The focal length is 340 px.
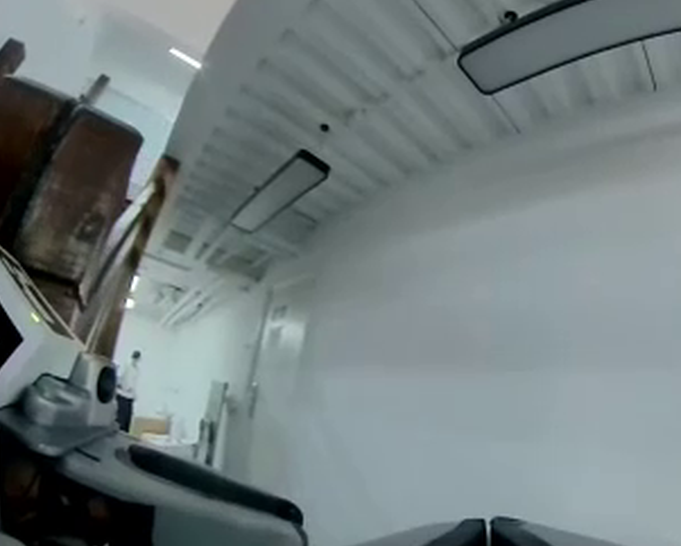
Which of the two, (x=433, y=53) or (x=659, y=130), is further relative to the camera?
(x=433, y=53)

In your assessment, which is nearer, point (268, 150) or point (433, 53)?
point (433, 53)

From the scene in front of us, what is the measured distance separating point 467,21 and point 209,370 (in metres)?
4.295

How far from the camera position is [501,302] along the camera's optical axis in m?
1.279

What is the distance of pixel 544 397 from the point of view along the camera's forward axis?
3.131 feet

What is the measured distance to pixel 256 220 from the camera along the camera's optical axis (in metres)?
2.711

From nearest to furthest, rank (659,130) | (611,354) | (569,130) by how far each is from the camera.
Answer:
(611,354) < (659,130) < (569,130)

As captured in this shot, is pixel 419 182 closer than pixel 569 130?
No

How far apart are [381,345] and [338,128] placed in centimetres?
130.7

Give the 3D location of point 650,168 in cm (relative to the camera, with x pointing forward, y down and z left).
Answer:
(93.1, -47.5, -111.1)

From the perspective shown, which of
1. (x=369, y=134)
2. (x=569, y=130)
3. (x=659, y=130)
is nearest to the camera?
(x=659, y=130)

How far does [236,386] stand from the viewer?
11.243 feet

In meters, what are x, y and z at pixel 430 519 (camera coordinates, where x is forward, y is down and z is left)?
(1.138, 0.994, -0.288)

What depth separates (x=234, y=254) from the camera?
3.928 meters

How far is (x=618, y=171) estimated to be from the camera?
1.045 meters

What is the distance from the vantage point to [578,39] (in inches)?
31.81

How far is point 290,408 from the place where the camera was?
2424mm

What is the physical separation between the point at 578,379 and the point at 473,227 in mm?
933

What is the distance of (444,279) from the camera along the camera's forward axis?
1.620 metres

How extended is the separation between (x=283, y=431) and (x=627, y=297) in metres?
2.323

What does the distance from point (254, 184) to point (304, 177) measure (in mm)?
983

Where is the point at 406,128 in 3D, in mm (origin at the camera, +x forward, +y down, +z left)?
(1955, -843, -329)

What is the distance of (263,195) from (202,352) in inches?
125.39
